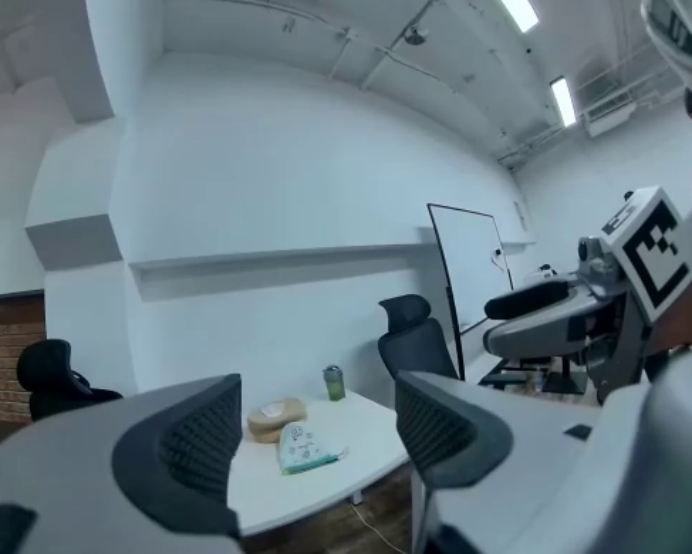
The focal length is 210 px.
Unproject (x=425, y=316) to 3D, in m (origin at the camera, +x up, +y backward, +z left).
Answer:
(-0.220, -1.183, -0.450)

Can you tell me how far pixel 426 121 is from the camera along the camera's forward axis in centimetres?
214.1

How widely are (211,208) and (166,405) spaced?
1016mm

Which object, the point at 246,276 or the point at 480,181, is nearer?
the point at 246,276

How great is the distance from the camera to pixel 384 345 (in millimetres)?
930

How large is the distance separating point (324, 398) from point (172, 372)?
71.3 centimetres

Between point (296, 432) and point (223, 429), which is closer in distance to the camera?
point (223, 429)

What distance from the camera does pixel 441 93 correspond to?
71.08 inches

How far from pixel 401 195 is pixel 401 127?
2.913 ft

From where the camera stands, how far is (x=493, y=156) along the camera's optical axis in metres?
3.174

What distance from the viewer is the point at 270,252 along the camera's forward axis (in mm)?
958

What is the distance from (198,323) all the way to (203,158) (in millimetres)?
815

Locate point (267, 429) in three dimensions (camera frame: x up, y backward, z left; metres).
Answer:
(-0.507, -0.590, 0.243)

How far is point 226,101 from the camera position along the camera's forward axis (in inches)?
37.27

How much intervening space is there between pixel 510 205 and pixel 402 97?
2520 millimetres

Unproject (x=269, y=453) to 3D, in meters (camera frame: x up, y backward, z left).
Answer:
(-0.553, -0.529, 0.221)

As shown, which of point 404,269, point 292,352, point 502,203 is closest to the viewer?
point 292,352

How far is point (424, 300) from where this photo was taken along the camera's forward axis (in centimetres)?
121.4

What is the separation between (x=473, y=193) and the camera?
227.2 centimetres

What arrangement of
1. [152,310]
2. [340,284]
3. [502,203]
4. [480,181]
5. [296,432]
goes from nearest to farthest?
[296,432], [152,310], [340,284], [480,181], [502,203]

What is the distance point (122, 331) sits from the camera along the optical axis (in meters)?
0.541

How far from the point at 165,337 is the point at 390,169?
1.762 meters
